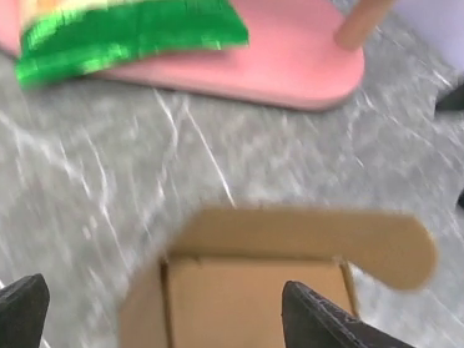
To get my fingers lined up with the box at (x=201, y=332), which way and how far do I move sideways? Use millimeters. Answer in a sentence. The side-to-side move that centers the gripper on the box at (x=201, y=332) is 15 mm right.
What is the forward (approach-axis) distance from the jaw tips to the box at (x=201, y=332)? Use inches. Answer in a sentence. The approach depth from the fingertips to the box at (x=201, y=332) is about 1.2 in.
